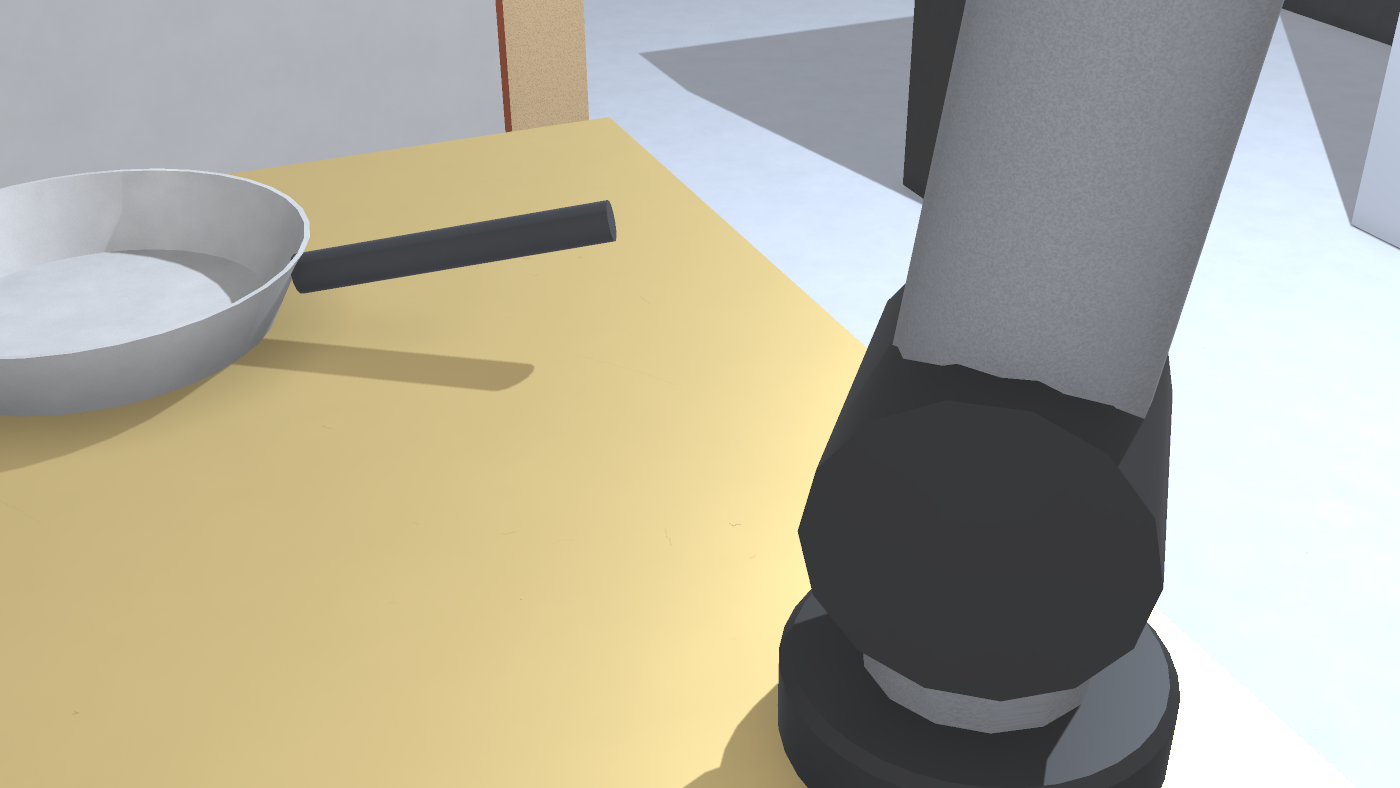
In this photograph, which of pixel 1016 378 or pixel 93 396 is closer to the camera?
pixel 1016 378

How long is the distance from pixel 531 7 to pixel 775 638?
1713 millimetres

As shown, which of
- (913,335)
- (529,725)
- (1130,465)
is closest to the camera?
(1130,465)

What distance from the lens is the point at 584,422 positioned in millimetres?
724

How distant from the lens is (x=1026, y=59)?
0.380 meters

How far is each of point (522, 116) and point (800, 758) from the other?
1815 millimetres

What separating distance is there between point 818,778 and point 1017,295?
7.33 inches

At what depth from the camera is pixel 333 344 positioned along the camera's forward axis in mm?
796

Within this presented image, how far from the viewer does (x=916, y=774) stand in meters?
0.469

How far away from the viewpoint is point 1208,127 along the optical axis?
0.382 metres

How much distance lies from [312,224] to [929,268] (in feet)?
1.959

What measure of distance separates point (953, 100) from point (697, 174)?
250.1 centimetres

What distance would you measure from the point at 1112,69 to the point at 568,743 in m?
0.302

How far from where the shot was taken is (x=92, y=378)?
71.5 centimetres

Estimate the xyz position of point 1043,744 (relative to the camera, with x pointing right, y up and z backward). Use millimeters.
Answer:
(111, -113, -480)

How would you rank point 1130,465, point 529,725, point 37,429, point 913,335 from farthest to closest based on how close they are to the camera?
point 37,429, point 529,725, point 913,335, point 1130,465

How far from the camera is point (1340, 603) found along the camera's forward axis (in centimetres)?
172.2

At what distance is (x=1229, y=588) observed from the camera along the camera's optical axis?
68.80 inches

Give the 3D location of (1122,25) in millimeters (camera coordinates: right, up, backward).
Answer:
(104, 90, -364)

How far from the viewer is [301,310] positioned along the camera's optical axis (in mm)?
831

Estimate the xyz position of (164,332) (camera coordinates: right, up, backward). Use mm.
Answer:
(-256, 29, -712)
